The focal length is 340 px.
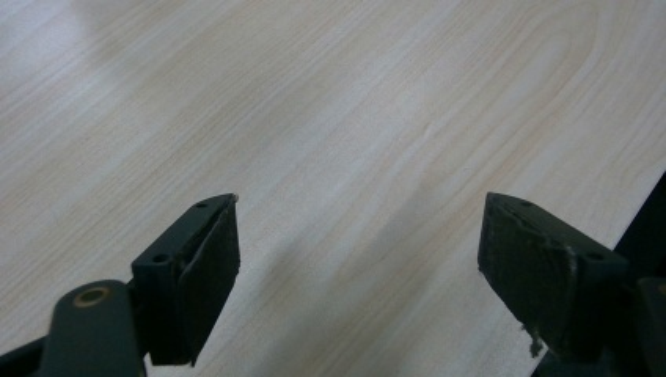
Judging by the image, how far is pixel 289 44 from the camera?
0.156 m

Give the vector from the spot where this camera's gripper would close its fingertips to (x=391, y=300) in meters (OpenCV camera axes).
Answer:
(0.011, 0.032, 0.006)

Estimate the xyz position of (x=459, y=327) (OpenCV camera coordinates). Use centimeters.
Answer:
(4.3, 4.8, 11.6)

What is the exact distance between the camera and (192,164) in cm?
13.8

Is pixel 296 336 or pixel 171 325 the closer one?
pixel 171 325

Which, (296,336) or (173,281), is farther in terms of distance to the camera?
(296,336)

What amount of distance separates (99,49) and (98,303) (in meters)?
0.145

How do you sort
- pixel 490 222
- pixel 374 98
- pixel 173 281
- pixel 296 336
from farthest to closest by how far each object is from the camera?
1. pixel 374 98
2. pixel 296 336
3. pixel 490 222
4. pixel 173 281

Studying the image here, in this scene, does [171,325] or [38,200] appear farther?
[38,200]

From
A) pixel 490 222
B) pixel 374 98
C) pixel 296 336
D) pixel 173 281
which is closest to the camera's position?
pixel 173 281

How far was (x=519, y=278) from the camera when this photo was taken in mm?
80

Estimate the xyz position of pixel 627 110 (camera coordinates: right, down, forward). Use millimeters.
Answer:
(124, -33, 142)

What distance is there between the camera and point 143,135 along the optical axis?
0.142m

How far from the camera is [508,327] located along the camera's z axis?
116mm

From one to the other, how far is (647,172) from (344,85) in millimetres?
126

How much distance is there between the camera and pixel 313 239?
0.416 ft

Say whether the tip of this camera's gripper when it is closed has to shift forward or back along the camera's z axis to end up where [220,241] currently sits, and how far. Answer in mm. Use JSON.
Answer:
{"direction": "back", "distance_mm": 29}

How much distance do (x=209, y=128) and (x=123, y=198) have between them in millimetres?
44

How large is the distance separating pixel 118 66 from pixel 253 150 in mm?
78

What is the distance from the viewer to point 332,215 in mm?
130

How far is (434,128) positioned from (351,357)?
93mm

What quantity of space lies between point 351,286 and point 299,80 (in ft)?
0.293

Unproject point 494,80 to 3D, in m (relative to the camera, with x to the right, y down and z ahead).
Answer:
(0.070, -0.047, 0.148)

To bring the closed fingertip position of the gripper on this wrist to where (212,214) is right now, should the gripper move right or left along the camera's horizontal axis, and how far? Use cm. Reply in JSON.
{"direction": "left", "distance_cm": 3.9}

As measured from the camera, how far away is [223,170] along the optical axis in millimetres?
136

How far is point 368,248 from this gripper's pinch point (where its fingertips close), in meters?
0.019

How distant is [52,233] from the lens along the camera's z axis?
5.09 inches
